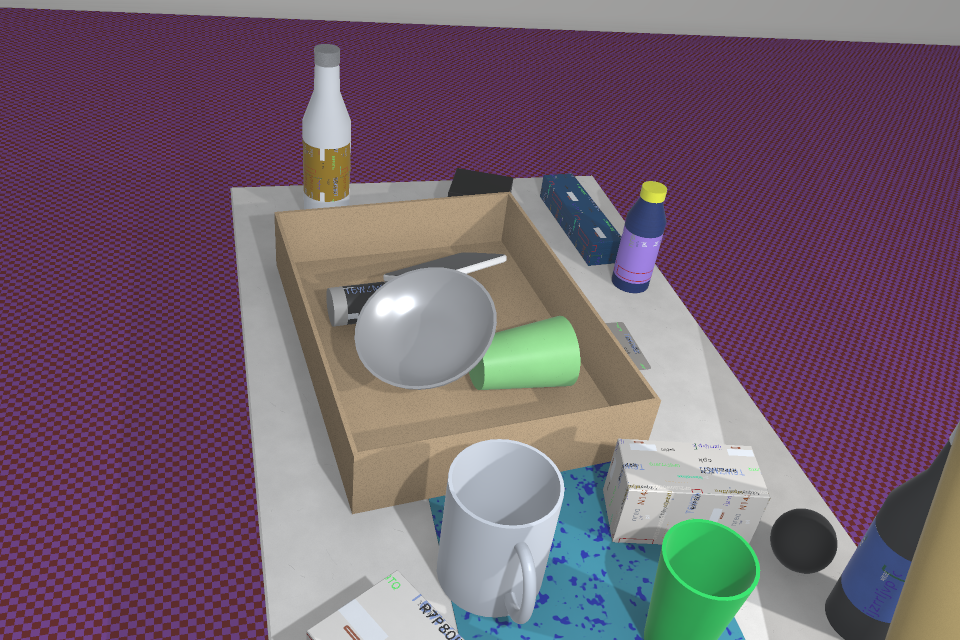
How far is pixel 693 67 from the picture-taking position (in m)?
3.475

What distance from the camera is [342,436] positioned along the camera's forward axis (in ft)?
2.563

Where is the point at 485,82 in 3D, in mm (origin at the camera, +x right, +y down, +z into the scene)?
(20, -850, 3131)

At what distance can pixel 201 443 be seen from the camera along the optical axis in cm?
164.3

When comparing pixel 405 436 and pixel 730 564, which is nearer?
pixel 730 564

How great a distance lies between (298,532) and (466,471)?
0.165m

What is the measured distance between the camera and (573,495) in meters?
0.832

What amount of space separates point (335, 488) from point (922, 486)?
1.609ft

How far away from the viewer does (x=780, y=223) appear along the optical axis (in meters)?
2.552

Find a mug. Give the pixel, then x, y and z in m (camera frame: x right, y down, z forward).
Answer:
[493,549], at (0.010, 0.174, 0.665)

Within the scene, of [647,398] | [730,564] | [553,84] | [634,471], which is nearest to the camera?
[730,564]

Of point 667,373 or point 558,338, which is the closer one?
point 558,338

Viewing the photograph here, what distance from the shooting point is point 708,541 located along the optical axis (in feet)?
2.257

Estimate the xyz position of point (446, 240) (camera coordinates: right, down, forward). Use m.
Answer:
(-0.043, -0.103, 1.135)

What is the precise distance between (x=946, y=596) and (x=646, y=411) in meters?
0.378

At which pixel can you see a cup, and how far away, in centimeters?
(705, 570), 70.2 centimeters

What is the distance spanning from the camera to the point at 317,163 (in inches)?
43.15

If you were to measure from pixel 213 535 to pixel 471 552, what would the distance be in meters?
0.941

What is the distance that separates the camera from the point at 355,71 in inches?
121.35
